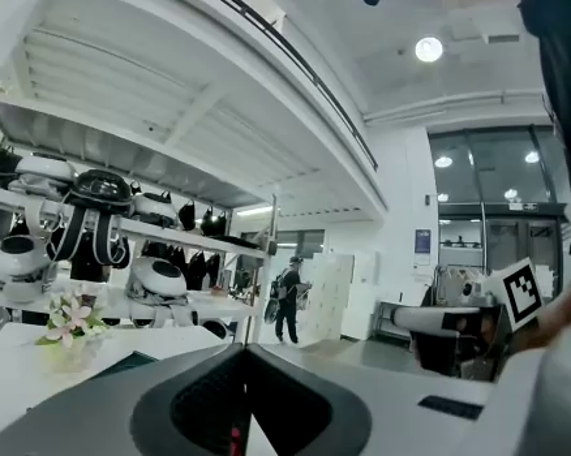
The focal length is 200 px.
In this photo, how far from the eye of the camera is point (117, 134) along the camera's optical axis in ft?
2.160

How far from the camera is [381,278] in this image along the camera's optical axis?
3.703 m

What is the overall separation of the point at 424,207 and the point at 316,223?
93.25 inches

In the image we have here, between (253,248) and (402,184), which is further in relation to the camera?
(402,184)

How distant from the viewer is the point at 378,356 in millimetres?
2463

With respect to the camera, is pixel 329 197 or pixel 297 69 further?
pixel 329 197

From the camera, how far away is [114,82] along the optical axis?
4.063 ft

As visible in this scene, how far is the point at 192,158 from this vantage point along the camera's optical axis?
0.972 metres

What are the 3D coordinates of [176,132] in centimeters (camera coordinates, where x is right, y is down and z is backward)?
(-116.2, -111.4, -189.0)

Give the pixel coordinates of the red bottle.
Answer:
(235, 441)

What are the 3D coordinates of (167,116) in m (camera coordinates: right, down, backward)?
(-1.273, -1.324, -1.852)

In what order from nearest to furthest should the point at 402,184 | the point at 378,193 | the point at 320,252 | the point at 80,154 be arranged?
the point at 80,154, the point at 378,193, the point at 402,184, the point at 320,252

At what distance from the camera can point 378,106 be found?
13.565 ft

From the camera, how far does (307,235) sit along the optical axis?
5.167m

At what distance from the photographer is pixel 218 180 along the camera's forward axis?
3.801 feet

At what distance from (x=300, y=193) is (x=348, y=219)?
131.2 cm

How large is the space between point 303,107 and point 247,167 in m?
1.555

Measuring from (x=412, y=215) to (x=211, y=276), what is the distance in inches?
149.99
